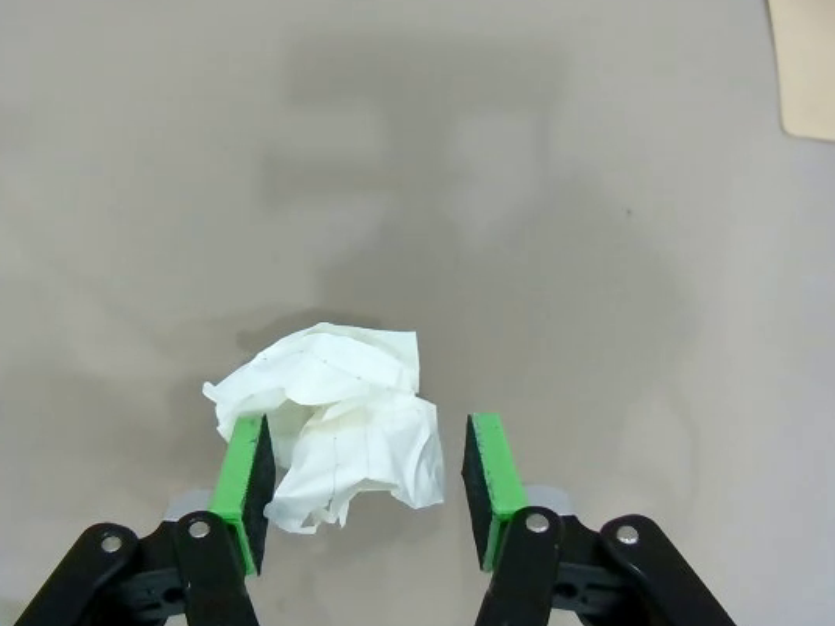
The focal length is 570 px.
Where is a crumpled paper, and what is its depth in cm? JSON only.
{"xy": [340, 439], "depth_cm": 12.6}
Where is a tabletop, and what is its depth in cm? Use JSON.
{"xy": [535, 136], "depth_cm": 15.3}
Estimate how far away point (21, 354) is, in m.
0.170
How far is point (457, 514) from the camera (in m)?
0.174
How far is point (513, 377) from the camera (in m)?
0.165
